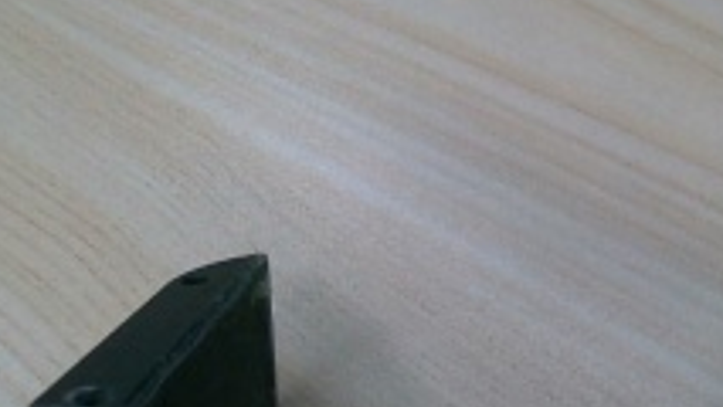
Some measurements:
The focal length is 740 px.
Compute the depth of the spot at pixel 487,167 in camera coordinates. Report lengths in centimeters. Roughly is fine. Depth: 12 centimeters.
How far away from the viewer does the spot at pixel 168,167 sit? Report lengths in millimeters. I'd say 132 millimeters.
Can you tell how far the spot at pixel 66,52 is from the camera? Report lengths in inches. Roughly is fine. The spot at pixel 66,52 sits about 6 inches away.
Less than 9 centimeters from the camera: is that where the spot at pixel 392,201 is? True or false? False.
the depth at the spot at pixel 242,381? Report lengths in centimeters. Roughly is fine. It's roughly 8 centimeters from the lens.
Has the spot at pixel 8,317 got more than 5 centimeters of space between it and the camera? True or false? True.
